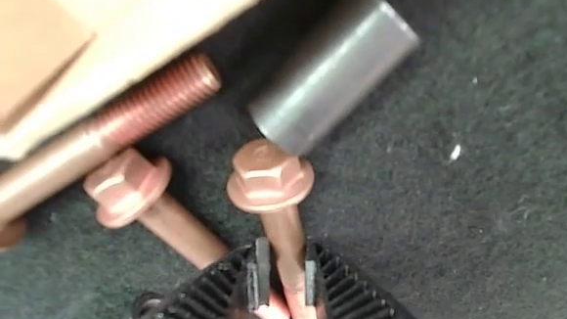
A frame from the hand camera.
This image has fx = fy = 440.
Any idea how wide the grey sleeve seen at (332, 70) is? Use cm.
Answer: Something like 1.7 cm.
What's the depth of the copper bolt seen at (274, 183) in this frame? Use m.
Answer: Around 0.099 m.
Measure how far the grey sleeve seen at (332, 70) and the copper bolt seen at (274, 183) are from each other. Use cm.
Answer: It comes to 2.8 cm.
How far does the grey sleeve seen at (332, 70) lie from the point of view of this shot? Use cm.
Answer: Looks like 8.8 cm.
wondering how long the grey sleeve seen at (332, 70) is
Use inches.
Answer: Best guess, 1.4 in.
